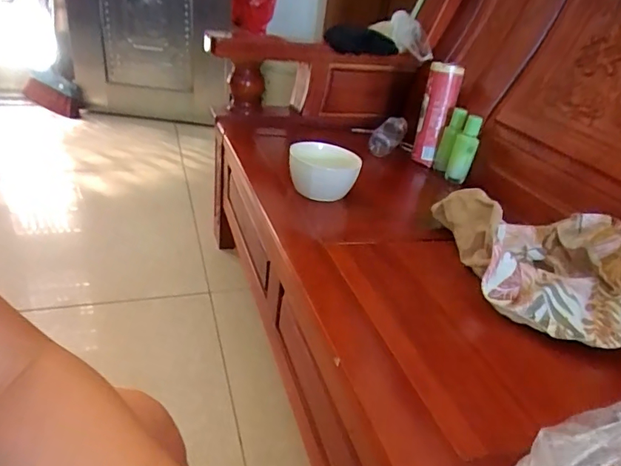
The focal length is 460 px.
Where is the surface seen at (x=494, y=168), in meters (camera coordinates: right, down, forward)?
(0.407, -0.142, 1.020)

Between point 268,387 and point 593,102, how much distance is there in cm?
80.9

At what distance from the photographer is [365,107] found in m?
1.252

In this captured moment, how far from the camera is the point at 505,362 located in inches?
24.20

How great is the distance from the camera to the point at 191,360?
3.291 feet

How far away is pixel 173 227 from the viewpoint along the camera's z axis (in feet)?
4.658

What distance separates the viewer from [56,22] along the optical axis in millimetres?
1814

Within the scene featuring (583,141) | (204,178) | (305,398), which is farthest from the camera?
(204,178)

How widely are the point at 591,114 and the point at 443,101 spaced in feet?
1.093

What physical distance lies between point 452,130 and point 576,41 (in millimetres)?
295

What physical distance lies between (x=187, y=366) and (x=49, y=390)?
29.69 inches

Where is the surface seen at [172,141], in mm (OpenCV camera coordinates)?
(-569, -379, 1915)

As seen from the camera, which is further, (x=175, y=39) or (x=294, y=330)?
(x=175, y=39)

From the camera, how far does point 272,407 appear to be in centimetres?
88.6

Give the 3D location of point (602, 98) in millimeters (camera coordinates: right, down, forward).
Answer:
(526, -242, 831)

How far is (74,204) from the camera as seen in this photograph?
209.8 cm

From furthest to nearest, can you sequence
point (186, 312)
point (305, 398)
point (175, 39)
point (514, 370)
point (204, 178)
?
1. point (175, 39)
2. point (204, 178)
3. point (186, 312)
4. point (305, 398)
5. point (514, 370)

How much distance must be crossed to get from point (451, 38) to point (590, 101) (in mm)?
715

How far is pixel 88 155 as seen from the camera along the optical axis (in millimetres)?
1689

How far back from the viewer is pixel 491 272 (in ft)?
2.118

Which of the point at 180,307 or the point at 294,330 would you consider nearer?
the point at 294,330

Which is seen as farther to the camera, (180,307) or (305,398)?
(180,307)

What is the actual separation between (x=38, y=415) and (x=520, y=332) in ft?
1.901
